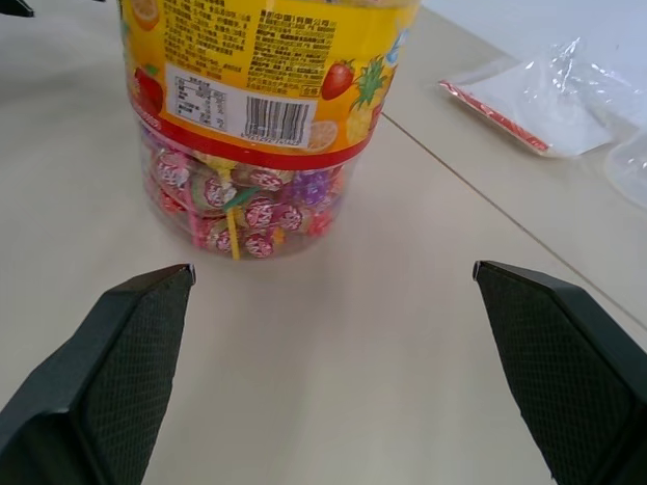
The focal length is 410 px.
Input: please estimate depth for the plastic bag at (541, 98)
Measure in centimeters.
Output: Approximately 41.7 centimeters.
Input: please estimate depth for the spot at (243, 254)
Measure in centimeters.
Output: Approximately 20.5 centimeters.
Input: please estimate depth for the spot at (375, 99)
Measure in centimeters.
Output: Approximately 16.1 centimeters.
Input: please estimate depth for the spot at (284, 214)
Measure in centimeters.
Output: Approximately 19.0 centimeters.
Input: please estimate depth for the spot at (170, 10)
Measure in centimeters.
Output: Approximately 12.5 centimeters.
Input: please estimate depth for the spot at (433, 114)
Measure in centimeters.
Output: Approximately 36.5 centimeters.
